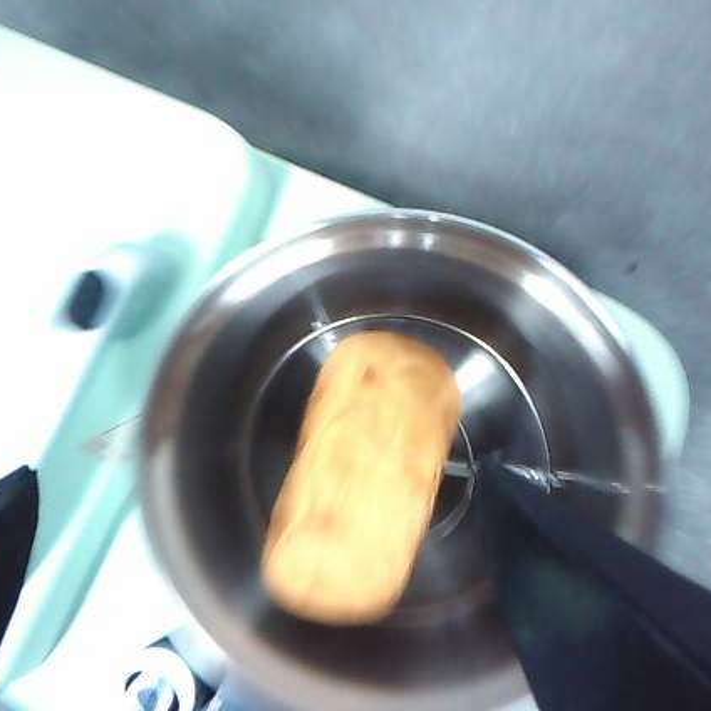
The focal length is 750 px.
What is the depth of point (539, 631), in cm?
9.9
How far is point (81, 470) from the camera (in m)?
0.290
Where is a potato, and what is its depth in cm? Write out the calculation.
Pixel: (352, 508)
Edge pixels: (316, 622), (408, 338)
Span in the image = √((408 − 316)² + (622 − 338)²) = 299 px
Physical span ≈ 9.2 cm
Distance = focal length × physical span / span in the image = 750 × 9.2 / 299 = 23.1 cm
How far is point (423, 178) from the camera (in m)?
0.364
